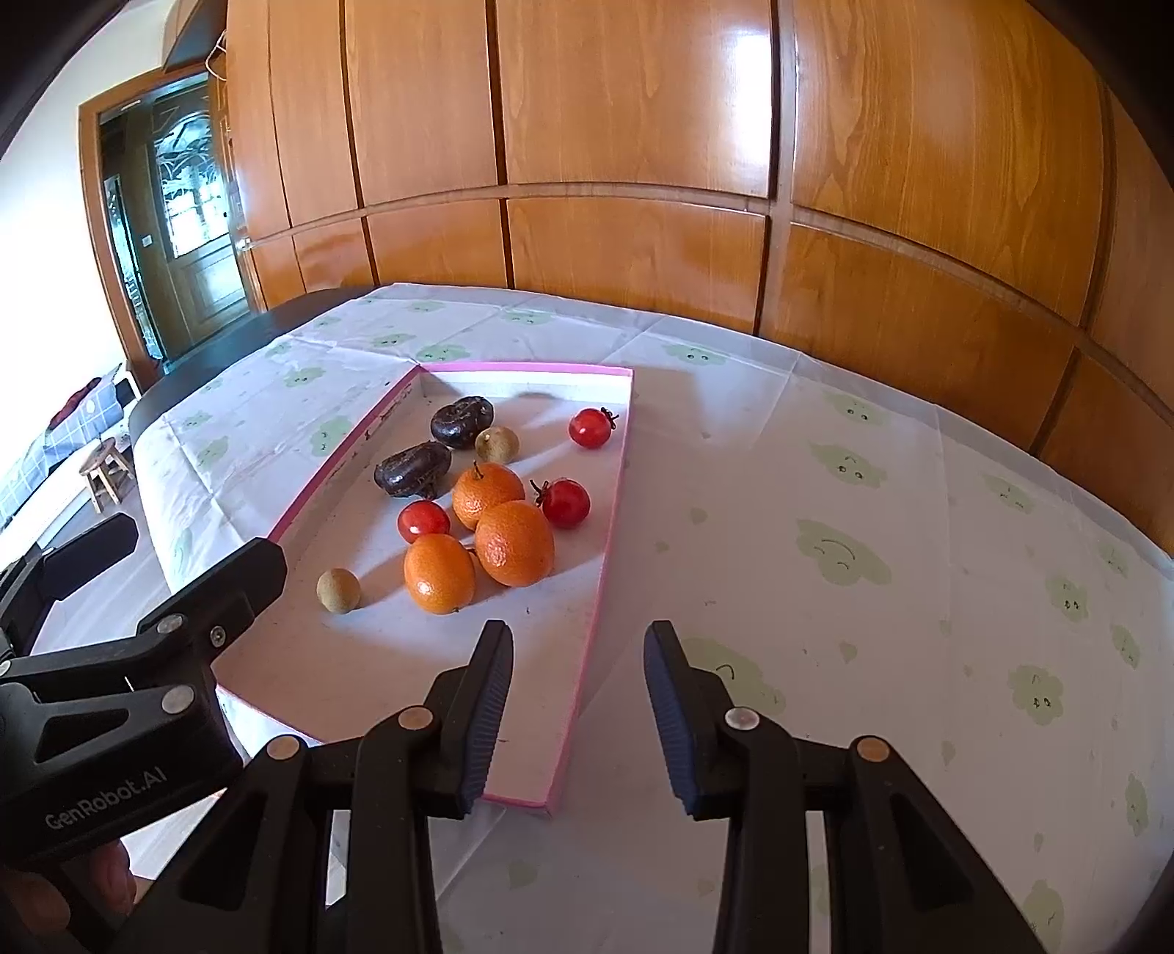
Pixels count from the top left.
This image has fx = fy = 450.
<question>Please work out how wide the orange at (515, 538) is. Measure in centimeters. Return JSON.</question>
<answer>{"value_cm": 3.6}</answer>
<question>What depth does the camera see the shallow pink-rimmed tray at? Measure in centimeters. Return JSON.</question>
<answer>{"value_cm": 18.9}</answer>
